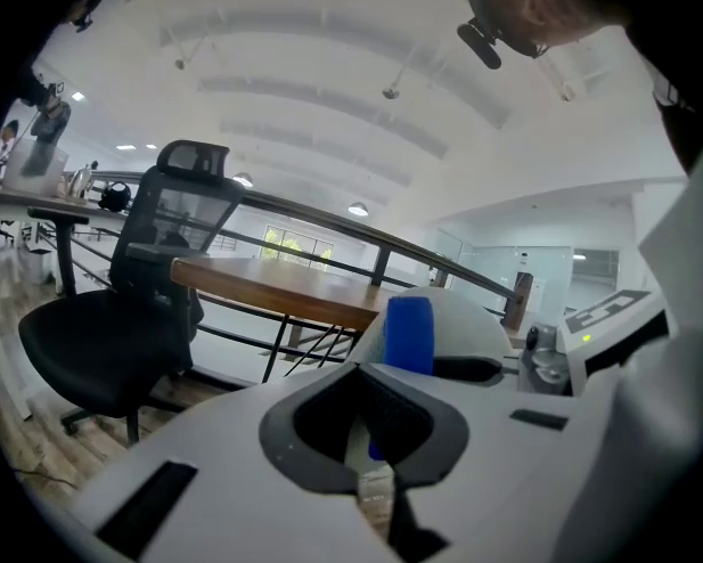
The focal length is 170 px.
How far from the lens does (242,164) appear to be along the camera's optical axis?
4.17 metres

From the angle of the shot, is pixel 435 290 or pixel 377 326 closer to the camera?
pixel 377 326

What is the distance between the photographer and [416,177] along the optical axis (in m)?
3.76

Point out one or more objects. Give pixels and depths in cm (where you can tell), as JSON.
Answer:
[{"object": "cloth", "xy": [408, 333], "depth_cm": 13.2}, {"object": "desk", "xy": [293, 292], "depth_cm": 18.8}, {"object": "chair", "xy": [93, 348]}]

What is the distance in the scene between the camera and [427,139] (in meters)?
2.63

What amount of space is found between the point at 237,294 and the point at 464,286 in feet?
15.04

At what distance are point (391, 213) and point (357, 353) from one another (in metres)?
5.18

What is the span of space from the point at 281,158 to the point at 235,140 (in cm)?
136.7

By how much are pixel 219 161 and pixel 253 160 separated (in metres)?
5.22

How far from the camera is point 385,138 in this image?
2904 millimetres

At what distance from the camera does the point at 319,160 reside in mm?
3905

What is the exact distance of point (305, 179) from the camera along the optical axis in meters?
4.70

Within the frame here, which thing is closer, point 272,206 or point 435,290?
point 435,290

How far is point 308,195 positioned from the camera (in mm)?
5443

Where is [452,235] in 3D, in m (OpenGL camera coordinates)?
(2.431, 1.109, -3.733)

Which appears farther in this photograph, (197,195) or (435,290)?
(197,195)

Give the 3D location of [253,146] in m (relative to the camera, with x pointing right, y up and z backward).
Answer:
(-2.570, 3.565, -3.489)

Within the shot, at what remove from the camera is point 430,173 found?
10.668ft
